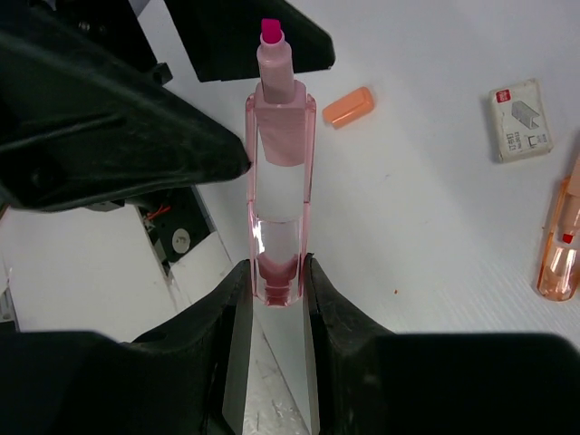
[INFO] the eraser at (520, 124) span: 5.2 centimeters
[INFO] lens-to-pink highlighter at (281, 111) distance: 12.6 centimeters
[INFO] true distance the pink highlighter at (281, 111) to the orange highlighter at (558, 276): 22.4 centimeters
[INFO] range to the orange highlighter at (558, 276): 23.5 centimeters
